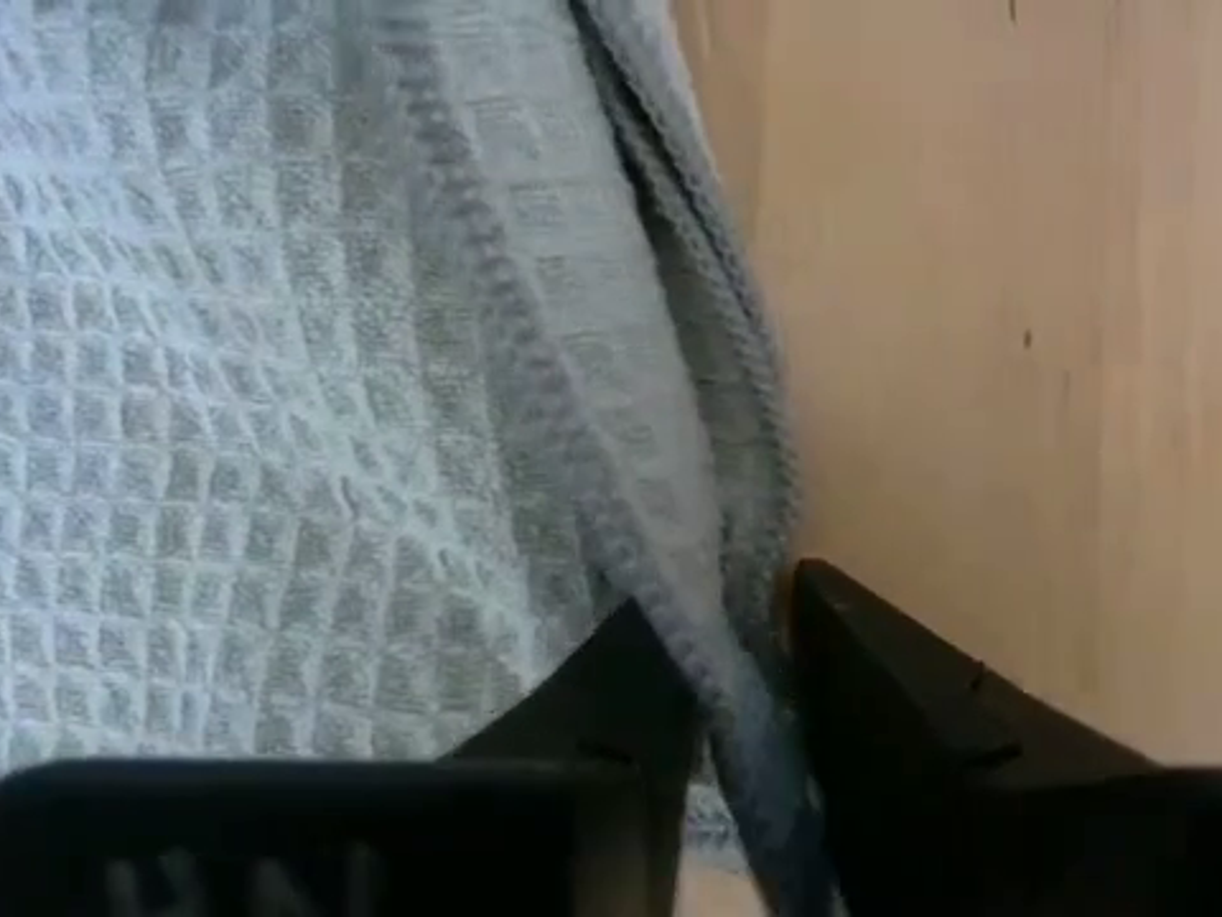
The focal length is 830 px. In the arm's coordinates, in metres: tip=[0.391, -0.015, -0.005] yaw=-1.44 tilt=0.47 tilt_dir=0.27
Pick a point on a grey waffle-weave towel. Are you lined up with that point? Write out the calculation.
Grey waffle-weave towel: pixel (314, 390)
Where the gripper would land: (740, 611)
Offset right in the picture ≈ -0.061 m
Offset up in the picture ≈ 0.031 m
Picture right, in the arm's axes = (cos(yaw), sin(yaw)) = (cos(-1.44), sin(-1.44)) = (0.130, -0.991)
Picture up, in the arm's axes = (-sin(yaw), cos(yaw)) = (0.991, 0.130)
Move = offset right · picture right + offset up · picture up = -0.061 · (0.130, -0.991) + 0.031 · (0.991, 0.130) = (0.023, 0.064) m
New position = tip + move = (0.391, -0.015) + (0.023, 0.064) = (0.414, 0.049) m
Length of the move = √(0.023² + 0.064²) = 0.068 m
Lined up (within 0.02 m)? 0.068 ≥ 0.02, so no
